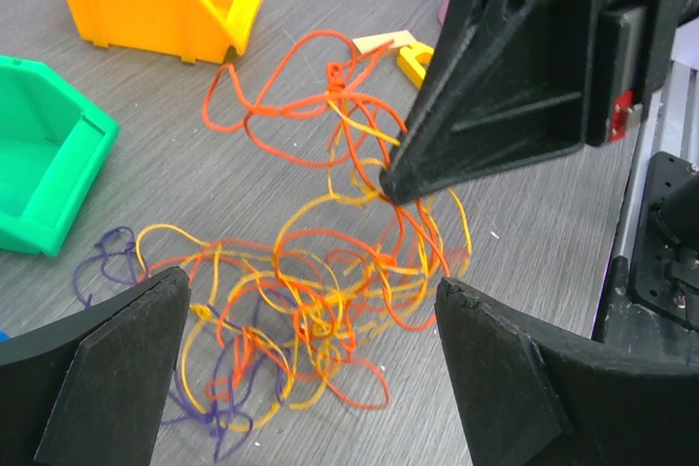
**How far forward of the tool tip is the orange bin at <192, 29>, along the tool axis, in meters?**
0.322 m

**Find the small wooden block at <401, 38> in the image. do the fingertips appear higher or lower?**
lower

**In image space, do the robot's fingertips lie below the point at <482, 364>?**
no

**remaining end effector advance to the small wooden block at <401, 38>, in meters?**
0.399 m

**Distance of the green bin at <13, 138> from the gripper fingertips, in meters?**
0.335 m

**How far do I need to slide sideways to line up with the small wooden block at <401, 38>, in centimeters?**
right: 9.8 cm

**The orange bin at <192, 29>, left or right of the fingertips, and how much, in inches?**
left: 4.6 in

